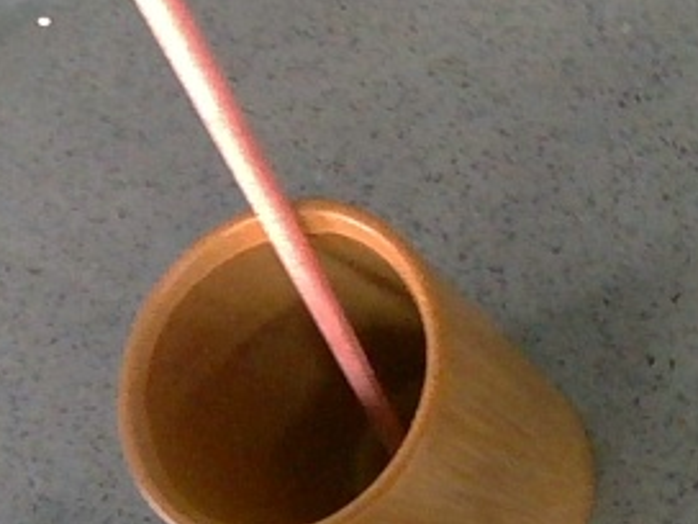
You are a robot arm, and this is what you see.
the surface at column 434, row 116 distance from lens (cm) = 39.6
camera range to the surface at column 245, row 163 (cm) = 22.4
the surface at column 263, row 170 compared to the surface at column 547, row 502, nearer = surface at column 263, row 170
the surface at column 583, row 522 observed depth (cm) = 31.1
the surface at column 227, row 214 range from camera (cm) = 42.2
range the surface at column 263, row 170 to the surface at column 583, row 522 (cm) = 15.6
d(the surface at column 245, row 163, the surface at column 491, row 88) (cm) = 18.8
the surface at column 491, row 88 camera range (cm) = 39.0
